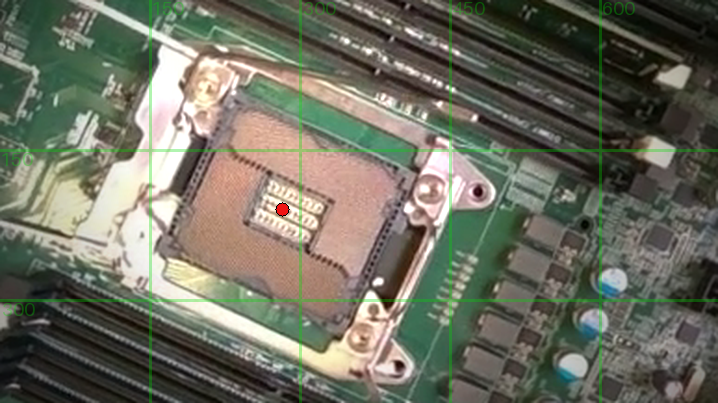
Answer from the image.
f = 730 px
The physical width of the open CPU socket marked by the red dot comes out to 86 mm.
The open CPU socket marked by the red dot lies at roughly 212 mm from the camera.
